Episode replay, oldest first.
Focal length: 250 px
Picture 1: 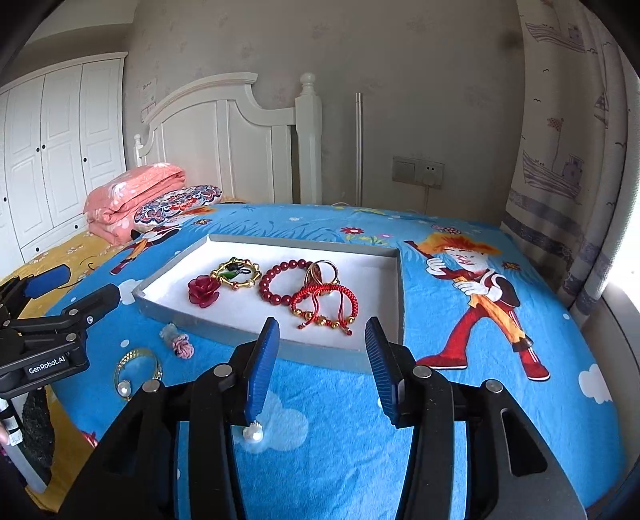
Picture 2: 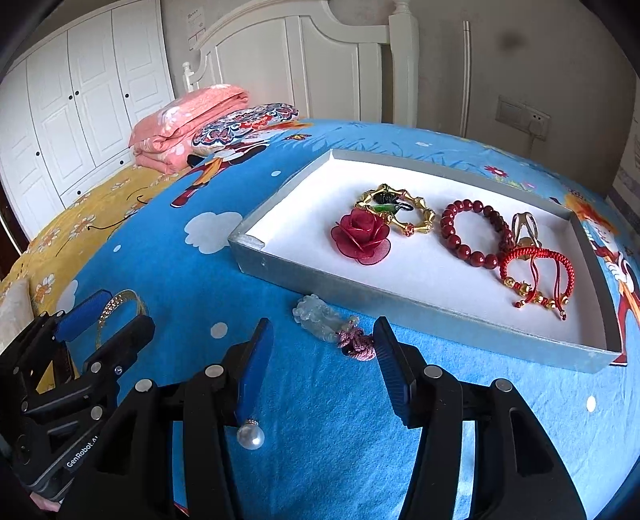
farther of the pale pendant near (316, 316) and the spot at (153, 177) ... spot at (153, 177)
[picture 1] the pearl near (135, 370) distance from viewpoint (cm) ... 17
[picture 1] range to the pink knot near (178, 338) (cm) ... 20
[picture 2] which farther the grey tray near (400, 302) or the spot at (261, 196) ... spot at (261, 196)
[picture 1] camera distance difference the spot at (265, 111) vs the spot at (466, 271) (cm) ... 50
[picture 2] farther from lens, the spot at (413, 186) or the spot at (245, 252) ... spot at (413, 186)
